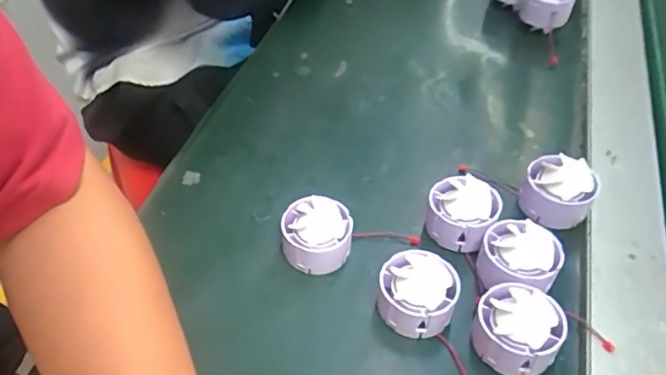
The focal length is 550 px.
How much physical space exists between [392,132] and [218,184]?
151 mm

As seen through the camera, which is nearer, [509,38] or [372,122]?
[372,122]

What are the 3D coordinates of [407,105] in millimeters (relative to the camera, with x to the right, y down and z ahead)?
(64, -70, 483)

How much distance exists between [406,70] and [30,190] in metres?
0.341

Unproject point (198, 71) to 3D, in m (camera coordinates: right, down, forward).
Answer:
(-0.164, -0.140, 0.657)

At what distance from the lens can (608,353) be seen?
33.0 centimetres

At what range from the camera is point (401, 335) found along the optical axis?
1.106 ft

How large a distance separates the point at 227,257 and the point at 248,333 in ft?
0.213

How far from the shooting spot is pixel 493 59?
53.5 centimetres

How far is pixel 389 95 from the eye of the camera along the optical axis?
487 millimetres

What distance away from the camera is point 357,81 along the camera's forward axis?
19.77 inches

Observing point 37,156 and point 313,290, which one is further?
point 313,290

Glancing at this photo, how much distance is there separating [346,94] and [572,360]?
10.68 inches

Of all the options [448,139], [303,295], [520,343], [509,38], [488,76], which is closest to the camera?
[520,343]

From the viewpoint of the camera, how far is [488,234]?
1.190ft

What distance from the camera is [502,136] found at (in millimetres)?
459

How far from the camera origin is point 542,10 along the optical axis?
53.3 centimetres

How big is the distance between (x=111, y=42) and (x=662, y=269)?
1.934ft

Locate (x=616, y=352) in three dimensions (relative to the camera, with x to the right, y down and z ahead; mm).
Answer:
(162, 95, 331)

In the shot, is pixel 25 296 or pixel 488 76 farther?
pixel 488 76

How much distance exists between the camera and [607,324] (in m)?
0.342

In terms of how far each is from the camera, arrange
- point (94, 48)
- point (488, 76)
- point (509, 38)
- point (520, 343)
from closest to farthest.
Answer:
point (520, 343)
point (488, 76)
point (509, 38)
point (94, 48)

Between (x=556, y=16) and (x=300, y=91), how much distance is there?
254 mm
